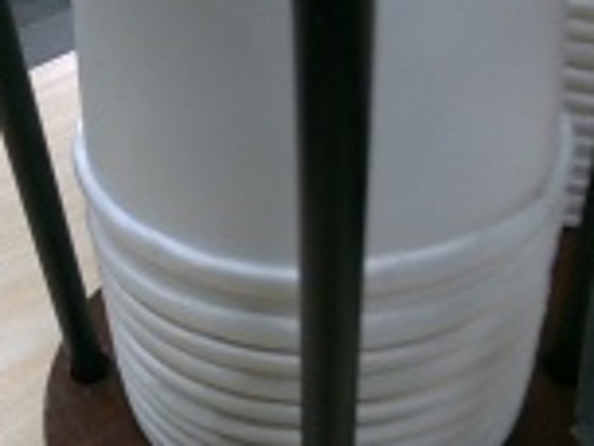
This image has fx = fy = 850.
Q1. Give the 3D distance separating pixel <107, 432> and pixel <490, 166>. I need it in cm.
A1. I'd say 8.6 centimetres.

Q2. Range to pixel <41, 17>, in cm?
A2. I'd say 178.0 centimetres.

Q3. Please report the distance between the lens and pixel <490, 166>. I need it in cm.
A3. 10.7 centimetres from the camera.

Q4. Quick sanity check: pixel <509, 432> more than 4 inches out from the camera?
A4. yes

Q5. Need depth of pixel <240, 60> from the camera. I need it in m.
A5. Around 0.092 metres.

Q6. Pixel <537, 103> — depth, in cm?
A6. 11.0 centimetres, roughly.

